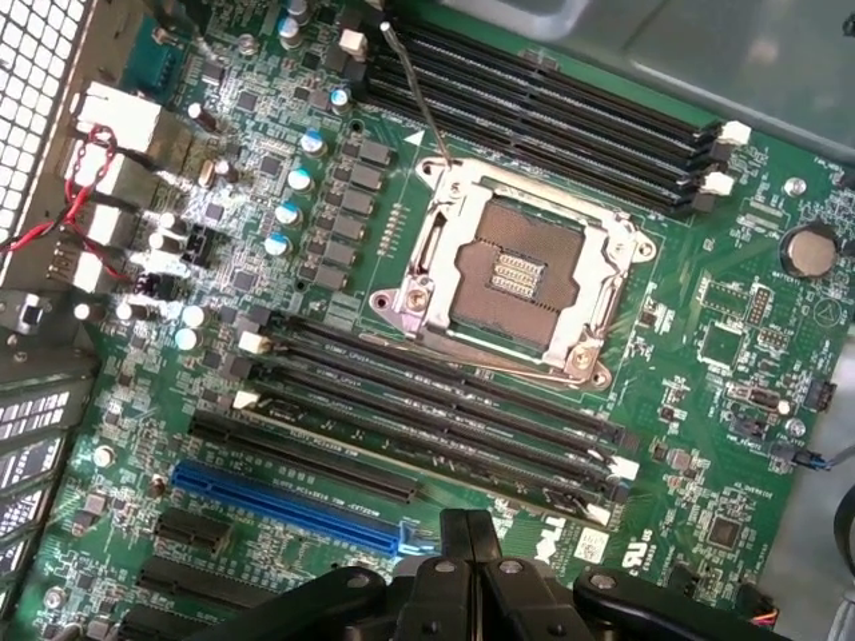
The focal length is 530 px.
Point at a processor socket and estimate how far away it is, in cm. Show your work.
Pixel: (515, 274)
Endpoints: (417, 243), (613, 312)
Size in the image = √((613 - 417)² + (312 - 243)²) = 208 px
Actual size ≈ 8.4 cm
Depth = focal length · actual size / size in the image = 530 · 8.4 / 208 = 21.4 cm
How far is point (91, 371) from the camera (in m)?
0.203
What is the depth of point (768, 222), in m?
0.219
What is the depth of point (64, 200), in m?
0.181
